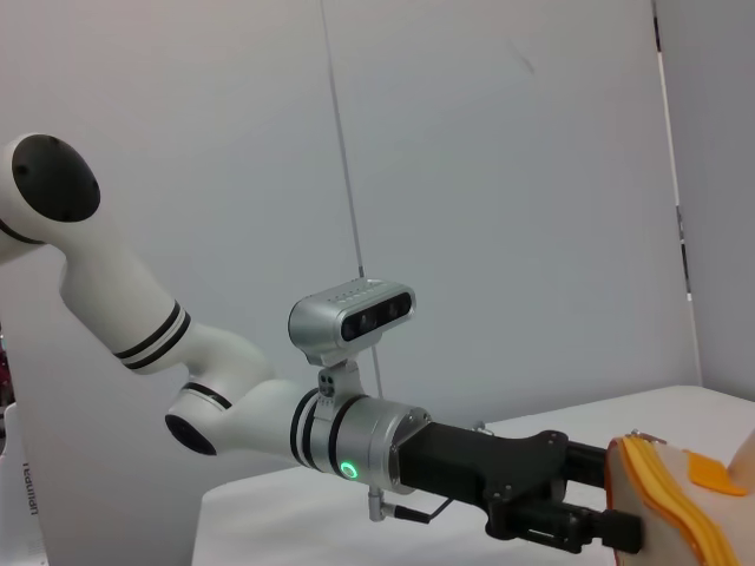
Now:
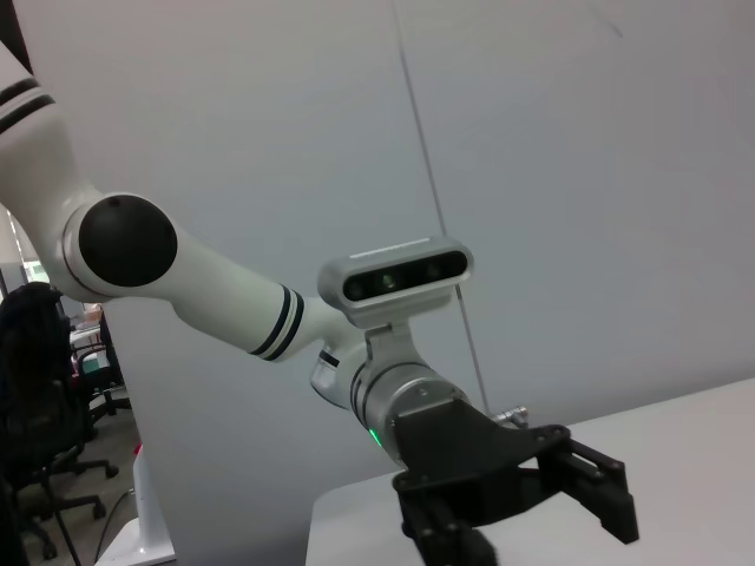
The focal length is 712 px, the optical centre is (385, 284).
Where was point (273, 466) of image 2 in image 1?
[162, 461]
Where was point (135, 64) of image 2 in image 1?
[57, 35]
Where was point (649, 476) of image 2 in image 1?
hidden
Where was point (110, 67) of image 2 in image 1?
[31, 35]
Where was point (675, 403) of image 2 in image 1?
[560, 416]
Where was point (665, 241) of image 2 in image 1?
[560, 264]
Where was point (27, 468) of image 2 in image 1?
out of view
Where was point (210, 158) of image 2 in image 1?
[127, 139]
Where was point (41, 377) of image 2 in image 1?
out of view
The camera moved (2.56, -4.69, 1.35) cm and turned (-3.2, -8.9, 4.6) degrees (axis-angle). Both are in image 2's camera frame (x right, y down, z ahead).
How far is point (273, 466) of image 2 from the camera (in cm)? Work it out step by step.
Same point in image 1: (162, 461)
Lens distortion: small
Corrected for the turn = (162, 461) rotated by (3.2, 8.9, -4.6) degrees = (293, 426)
Parallax in y = 426 - 466 = -40 px
Pixels from centre = 426 - 284 = 142 px
Depth = (focal length × move down - pixels from centre × move ahead) / parallax = (712 × (-4.69) - 142 × 1.35) / (-40) = (-3339.28 - 191.7) / (-40) = -3530.98 / (-40) = 88.3 cm
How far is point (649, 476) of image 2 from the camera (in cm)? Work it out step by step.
Same point in image 1: hidden, so can't triangulate
Depth by eye ≈ 66.7 cm
